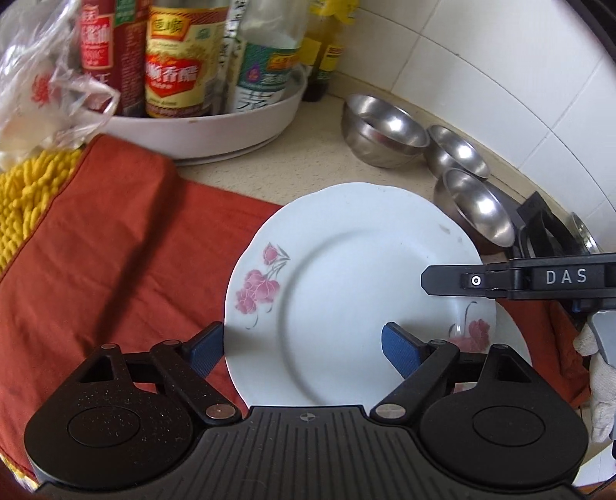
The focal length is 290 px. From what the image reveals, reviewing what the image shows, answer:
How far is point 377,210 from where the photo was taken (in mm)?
161

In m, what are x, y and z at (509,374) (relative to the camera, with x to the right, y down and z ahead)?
(0.071, 0.040, 0.075)

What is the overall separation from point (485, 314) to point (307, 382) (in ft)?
0.38

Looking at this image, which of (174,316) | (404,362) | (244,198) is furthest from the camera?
(244,198)

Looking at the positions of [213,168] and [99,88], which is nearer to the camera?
[99,88]

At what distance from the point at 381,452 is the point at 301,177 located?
0.26m

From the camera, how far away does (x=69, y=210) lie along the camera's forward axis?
161 millimetres

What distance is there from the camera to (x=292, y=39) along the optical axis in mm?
191

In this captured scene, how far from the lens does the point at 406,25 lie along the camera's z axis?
30.8 centimetres

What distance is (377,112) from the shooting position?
1.072 feet

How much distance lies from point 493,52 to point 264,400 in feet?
1.77

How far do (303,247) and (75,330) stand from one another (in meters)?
0.15

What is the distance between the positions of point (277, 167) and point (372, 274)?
16.9 centimetres

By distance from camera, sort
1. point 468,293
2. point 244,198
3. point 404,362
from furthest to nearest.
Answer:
1. point 244,198
2. point 468,293
3. point 404,362

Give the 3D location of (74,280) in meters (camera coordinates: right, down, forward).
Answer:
(-0.153, 0.015, 0.144)

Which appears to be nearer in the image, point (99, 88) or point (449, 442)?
point (449, 442)

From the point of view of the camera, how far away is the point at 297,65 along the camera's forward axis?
0.31 meters

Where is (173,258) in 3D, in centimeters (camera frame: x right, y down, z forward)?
(-9.4, 0.0, 19.0)

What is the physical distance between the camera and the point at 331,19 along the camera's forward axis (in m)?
0.27

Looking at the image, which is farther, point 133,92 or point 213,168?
point 213,168

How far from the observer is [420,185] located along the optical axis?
347mm

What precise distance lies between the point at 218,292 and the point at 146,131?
0.473 feet

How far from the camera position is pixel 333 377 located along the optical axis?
0.14 meters
